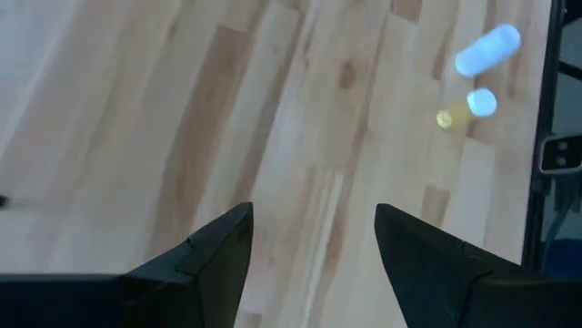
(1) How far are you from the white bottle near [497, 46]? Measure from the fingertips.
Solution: From the end effector fingertips to the white bottle near [497, 46] it is 32.5 centimeters.
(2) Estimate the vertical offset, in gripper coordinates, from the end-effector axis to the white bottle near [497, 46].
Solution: The gripper's vertical error to the white bottle near [497, 46], expressed in its own frame, is 7.0 centimeters up.
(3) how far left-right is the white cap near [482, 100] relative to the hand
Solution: Seen from the wrist camera, the white cap near [482, 100] is offset from the fingertips by 17.5 centimeters right.
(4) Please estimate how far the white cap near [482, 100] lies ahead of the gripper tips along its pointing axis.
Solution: The remaining forward travel before the fingers are even with the white cap near [482, 100] is 19.5 centimeters.
